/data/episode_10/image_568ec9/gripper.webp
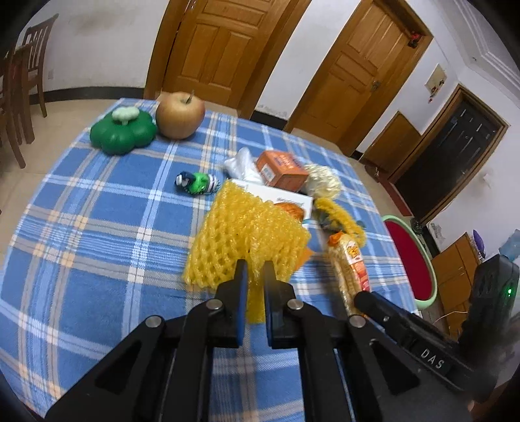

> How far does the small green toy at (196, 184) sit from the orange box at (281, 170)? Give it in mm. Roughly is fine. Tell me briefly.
roughly 91 mm
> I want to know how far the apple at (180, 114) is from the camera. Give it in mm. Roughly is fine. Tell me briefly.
Approximately 214 mm.
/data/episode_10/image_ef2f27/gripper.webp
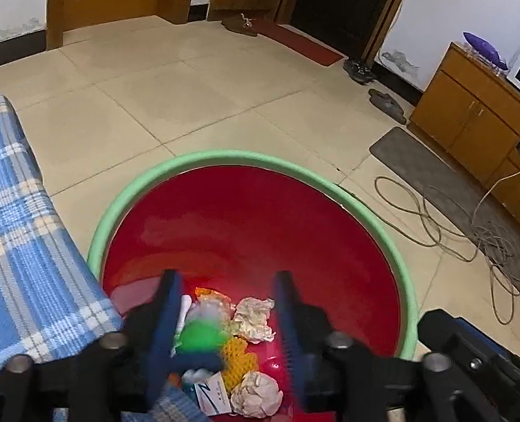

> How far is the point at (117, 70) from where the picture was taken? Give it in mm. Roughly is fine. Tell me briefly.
1290 mm from the camera.
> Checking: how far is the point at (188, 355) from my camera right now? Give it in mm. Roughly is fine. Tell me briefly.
343 mm or so.
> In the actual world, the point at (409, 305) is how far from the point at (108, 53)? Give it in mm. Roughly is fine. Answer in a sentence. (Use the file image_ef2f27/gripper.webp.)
I'd say 1672 mm.
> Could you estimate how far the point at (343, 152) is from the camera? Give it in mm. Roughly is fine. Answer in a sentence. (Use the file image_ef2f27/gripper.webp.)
It's 1350 mm away.
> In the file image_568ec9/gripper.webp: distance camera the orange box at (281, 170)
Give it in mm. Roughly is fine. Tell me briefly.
Approximately 213 mm.
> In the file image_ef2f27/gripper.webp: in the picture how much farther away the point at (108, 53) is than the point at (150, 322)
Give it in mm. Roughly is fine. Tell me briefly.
Just about 1286 mm.
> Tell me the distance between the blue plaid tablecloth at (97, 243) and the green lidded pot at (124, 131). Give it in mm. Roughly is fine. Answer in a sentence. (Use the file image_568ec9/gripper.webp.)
That's roughly 139 mm.
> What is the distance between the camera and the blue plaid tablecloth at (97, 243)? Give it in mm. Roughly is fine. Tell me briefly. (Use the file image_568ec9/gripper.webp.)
About 125 mm.
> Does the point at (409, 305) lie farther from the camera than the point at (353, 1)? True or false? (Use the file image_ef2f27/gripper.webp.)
False
